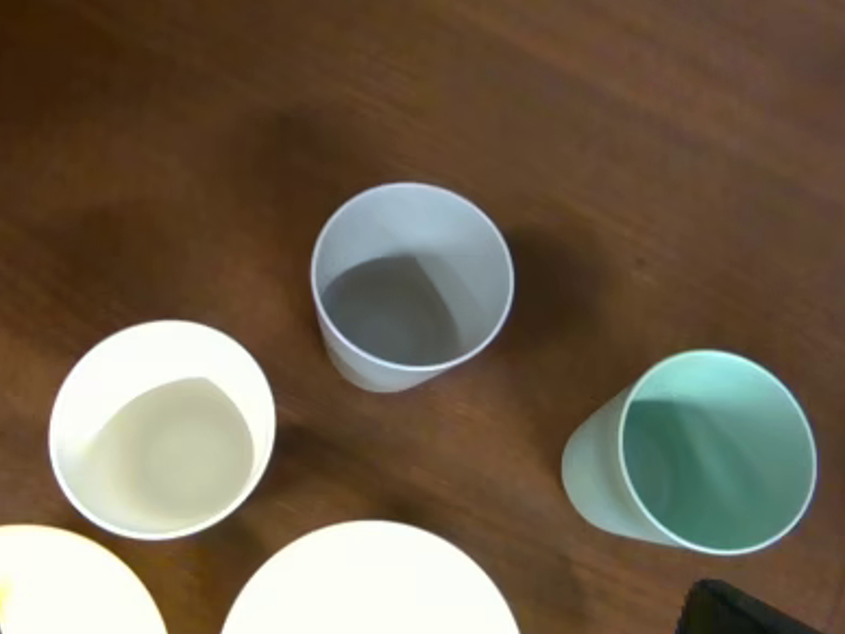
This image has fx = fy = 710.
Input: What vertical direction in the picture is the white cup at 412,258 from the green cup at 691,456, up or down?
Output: up
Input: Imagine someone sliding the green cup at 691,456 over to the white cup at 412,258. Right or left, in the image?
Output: left
